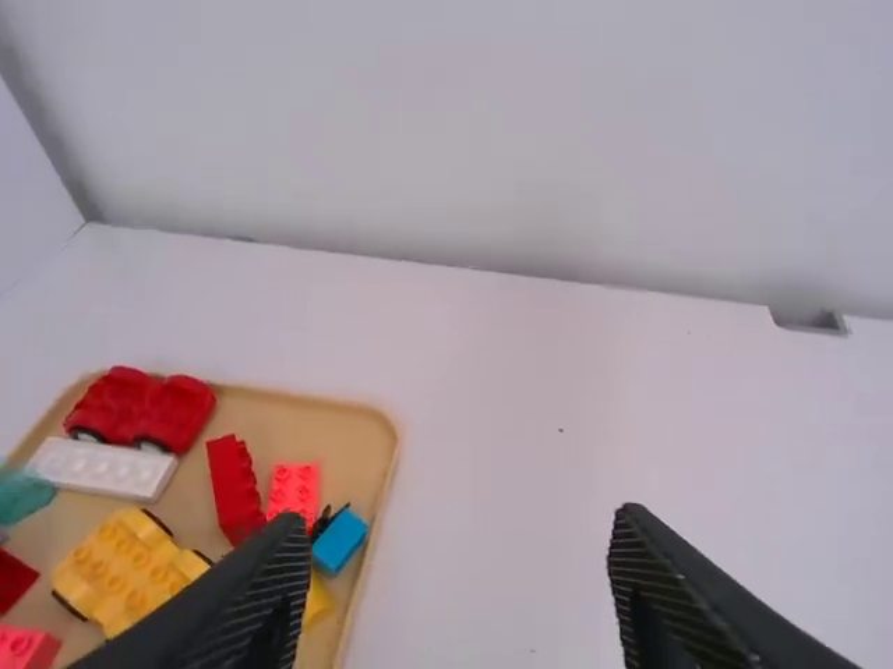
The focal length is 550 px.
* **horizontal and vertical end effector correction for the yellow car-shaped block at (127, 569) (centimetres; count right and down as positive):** [-19, 18]
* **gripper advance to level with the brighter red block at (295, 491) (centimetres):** 21
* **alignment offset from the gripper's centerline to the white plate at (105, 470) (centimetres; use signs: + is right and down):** [-24, 17]
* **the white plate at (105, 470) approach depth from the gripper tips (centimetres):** 22
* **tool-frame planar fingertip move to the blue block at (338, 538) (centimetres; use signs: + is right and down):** [-7, 18]
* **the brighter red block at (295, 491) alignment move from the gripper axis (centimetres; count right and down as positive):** [-11, 18]
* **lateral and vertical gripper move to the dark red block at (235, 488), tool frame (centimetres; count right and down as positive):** [-14, 16]
